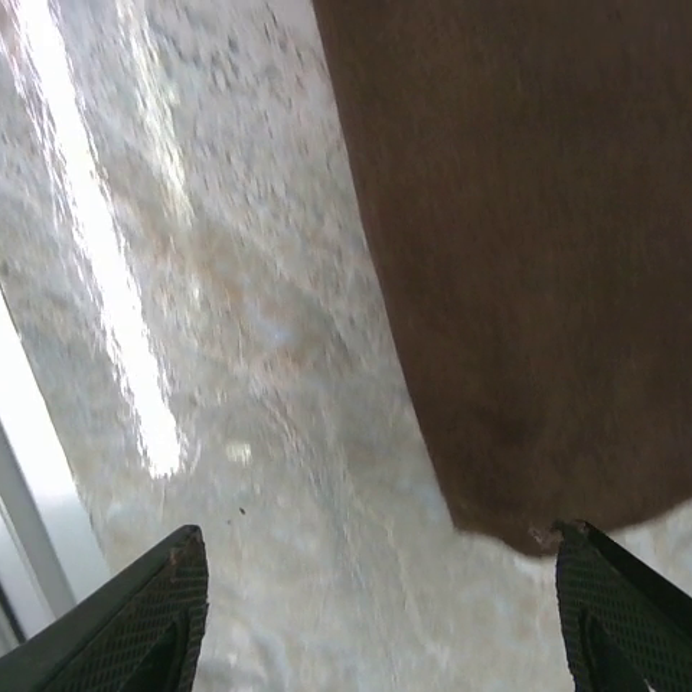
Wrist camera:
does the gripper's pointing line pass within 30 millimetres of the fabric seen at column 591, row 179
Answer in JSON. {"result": false}
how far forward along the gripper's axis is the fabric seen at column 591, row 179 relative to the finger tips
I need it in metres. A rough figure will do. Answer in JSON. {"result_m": 0.04}
